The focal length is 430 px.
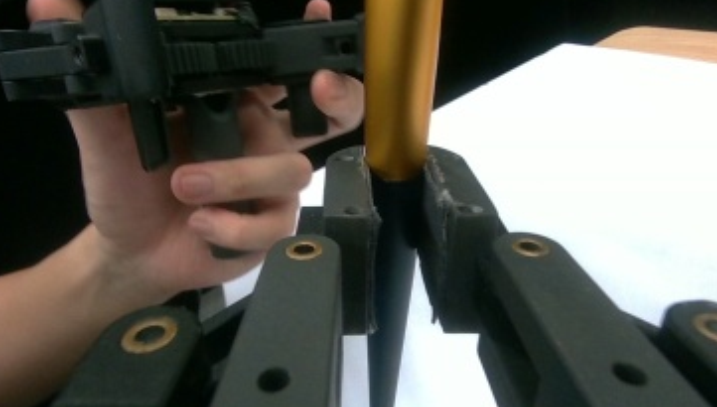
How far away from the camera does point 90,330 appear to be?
251 millimetres

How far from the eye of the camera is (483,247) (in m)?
0.078

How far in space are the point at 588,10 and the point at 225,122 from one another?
1.492 meters

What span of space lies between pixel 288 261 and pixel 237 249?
141mm

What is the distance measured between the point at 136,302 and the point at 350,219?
0.710 feet

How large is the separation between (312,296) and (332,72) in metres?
0.137

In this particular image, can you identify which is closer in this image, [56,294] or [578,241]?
[56,294]

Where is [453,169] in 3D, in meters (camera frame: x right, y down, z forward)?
(0.020, -0.007, 0.092)

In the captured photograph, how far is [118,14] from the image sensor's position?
93 mm

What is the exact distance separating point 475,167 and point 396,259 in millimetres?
328

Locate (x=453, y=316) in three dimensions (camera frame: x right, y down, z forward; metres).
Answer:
(0.018, 0.022, 0.084)

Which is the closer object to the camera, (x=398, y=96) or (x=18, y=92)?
(x=398, y=96)

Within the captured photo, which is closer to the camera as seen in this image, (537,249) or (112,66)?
(537,249)

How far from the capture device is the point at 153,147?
0.148 meters

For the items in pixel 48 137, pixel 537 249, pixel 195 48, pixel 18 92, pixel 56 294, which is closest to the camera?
pixel 537 249

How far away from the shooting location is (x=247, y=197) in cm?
18.9

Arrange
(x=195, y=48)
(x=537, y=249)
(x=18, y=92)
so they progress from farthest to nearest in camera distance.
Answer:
(x=195, y=48) > (x=18, y=92) > (x=537, y=249)

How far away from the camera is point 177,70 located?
15.4cm

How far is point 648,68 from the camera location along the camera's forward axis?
1.413 ft

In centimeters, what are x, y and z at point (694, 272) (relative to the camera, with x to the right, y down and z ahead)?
(19.2, 4.0, 24.4)

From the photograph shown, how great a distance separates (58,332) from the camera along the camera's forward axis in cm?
24.9

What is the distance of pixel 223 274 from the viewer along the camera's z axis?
0.742 feet
